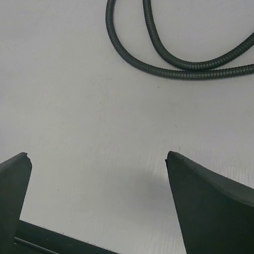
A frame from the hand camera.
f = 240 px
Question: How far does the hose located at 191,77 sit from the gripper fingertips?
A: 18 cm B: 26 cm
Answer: B

